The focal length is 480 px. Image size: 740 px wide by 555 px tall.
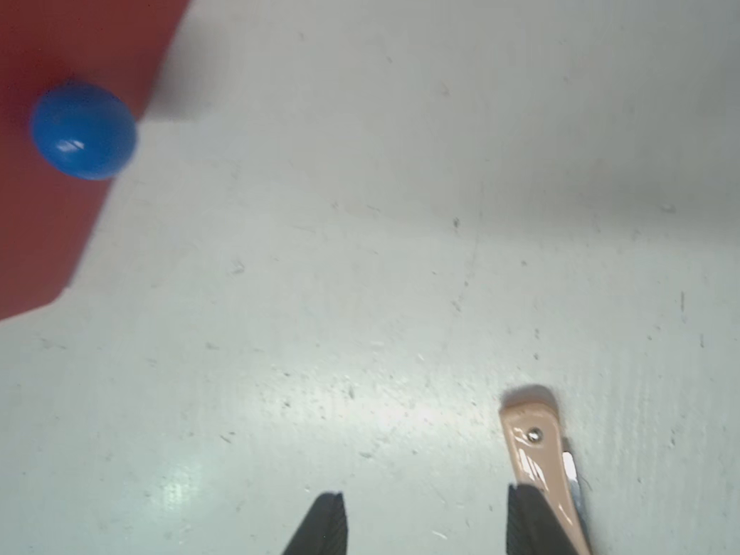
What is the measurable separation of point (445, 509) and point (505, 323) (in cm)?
7.9

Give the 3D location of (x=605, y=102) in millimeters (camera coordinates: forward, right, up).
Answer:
(161, 82, 57)

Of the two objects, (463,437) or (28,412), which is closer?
(463,437)

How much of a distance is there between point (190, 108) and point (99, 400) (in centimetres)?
13.8

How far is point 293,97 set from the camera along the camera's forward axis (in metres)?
0.184

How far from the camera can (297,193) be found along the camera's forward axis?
0.192 meters

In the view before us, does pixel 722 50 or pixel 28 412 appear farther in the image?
pixel 28 412

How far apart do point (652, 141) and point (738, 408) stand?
0.094 meters

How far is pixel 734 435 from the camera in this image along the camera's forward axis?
0.174 m

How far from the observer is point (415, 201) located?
0.595ft

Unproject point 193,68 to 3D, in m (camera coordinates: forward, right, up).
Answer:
(0.191, -0.072, 0.080)

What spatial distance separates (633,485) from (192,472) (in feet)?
0.614

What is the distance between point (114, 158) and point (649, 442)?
0.216m

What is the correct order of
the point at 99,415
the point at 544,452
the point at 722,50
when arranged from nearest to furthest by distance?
1. the point at 722,50
2. the point at 544,452
3. the point at 99,415

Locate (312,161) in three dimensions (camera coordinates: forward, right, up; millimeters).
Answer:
(187, -22, 43)

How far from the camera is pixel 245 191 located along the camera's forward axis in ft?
0.645

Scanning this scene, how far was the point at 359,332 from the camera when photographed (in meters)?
0.198

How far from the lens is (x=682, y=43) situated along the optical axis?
0.153 meters

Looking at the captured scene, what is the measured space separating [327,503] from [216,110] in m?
0.154

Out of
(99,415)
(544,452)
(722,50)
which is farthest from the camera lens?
(99,415)

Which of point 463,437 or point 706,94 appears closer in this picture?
point 706,94

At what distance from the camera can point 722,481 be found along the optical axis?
17.9cm

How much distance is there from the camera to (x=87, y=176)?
0.545ft
